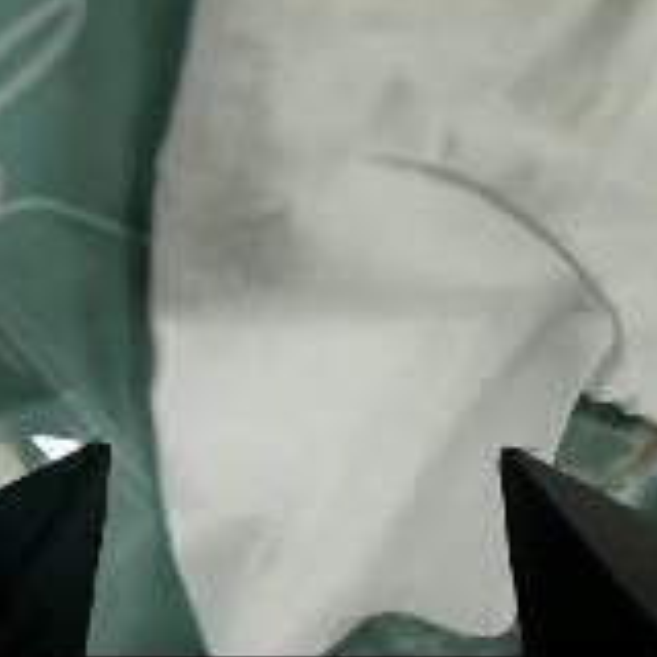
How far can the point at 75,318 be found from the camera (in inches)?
6.80

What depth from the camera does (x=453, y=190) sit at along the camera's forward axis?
0.776ft

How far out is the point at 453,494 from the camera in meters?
0.344

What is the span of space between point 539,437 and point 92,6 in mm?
269

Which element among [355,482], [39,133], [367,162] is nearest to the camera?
[39,133]

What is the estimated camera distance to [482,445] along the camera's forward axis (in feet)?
1.110

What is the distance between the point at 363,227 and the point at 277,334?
30 millimetres

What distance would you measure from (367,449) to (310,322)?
0.067m

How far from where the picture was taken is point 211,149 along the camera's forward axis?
0.571ft

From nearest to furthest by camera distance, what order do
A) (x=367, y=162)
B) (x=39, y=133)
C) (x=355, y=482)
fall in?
(x=39, y=133) < (x=367, y=162) < (x=355, y=482)

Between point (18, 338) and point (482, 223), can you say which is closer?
point (18, 338)

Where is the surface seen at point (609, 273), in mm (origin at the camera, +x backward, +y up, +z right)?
(-336, 19, 95)

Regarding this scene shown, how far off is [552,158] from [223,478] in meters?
0.121

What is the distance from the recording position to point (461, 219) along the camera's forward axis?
0.246 meters

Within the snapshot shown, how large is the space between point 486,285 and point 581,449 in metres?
0.176

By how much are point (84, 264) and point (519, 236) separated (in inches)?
5.61

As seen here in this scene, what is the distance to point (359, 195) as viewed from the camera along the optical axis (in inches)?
8.30

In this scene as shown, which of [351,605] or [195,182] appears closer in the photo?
[195,182]

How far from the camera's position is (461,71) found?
213 millimetres

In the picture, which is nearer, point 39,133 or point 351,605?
point 39,133

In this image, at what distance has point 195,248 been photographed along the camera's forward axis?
18.4 cm

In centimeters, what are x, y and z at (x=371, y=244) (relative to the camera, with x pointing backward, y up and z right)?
(-22.4, 1.9, 1.0)

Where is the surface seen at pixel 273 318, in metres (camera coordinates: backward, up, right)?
(-0.213, 0.002, -0.012)
